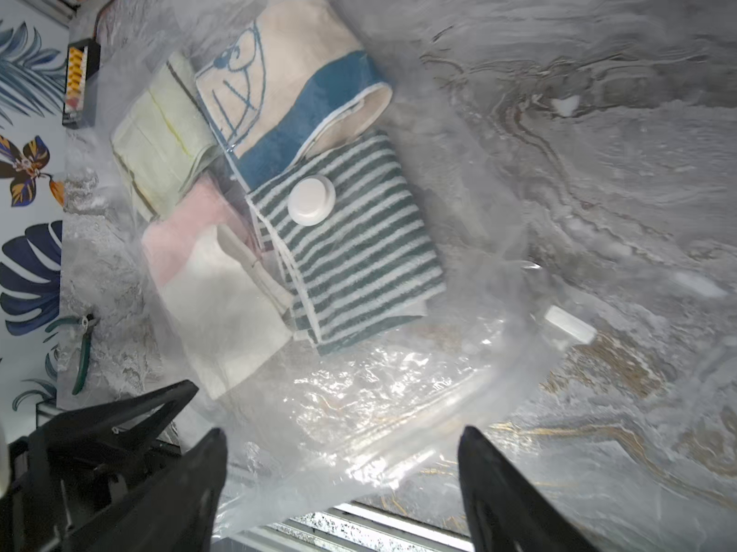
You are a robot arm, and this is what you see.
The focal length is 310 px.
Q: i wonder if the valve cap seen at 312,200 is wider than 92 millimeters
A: no
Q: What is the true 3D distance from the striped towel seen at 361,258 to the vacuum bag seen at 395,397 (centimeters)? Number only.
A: 14.8
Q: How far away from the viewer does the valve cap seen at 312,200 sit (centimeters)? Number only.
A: 34.2
